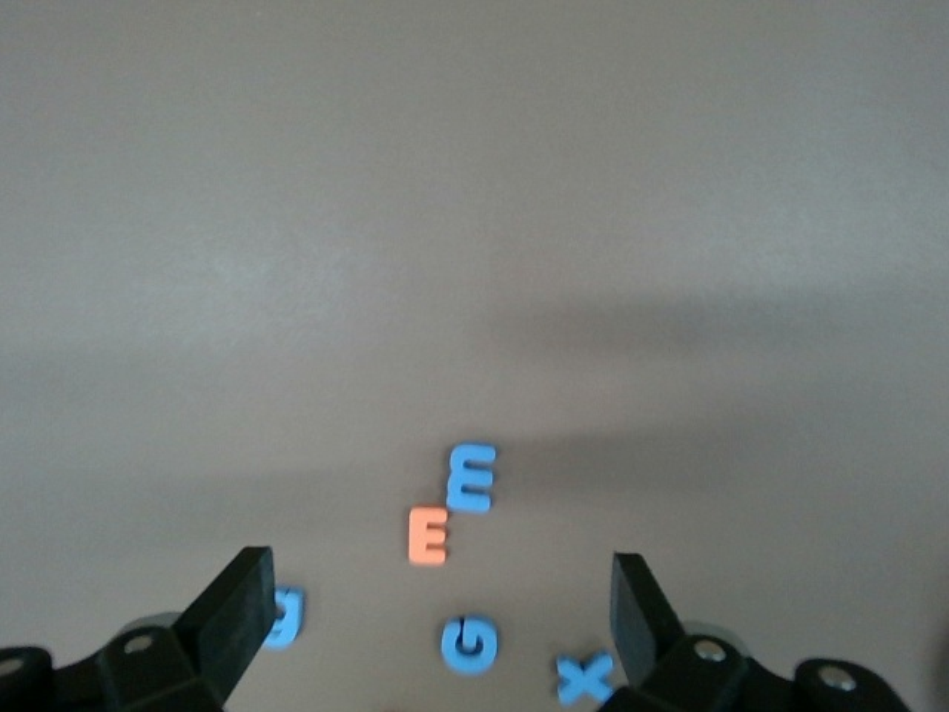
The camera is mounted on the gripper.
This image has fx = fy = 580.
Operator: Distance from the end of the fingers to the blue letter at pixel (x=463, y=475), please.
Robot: 6.1 inches
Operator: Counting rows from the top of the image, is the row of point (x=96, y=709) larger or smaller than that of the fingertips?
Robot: larger
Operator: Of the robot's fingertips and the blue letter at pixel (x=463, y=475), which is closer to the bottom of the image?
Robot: the robot's fingertips
